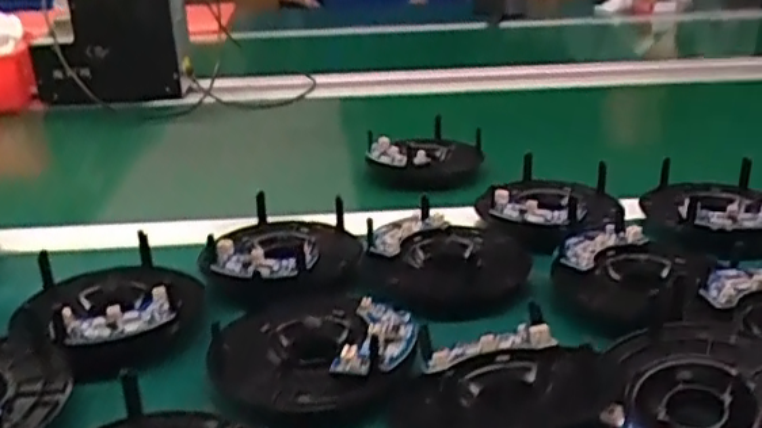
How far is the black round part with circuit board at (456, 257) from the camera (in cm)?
47.0
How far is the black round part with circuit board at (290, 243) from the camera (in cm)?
48.8
